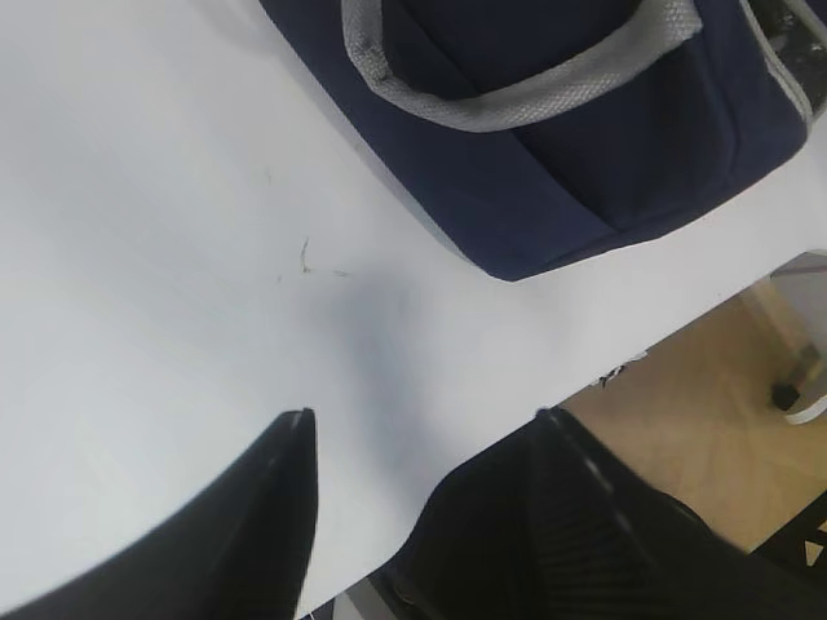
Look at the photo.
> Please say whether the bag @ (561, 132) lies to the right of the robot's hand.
Yes
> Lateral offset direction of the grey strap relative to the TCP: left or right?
right
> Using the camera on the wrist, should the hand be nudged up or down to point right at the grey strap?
up
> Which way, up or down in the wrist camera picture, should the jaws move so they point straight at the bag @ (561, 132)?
up
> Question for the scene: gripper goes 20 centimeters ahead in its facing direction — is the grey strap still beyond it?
No
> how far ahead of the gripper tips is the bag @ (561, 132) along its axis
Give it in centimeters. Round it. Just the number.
15
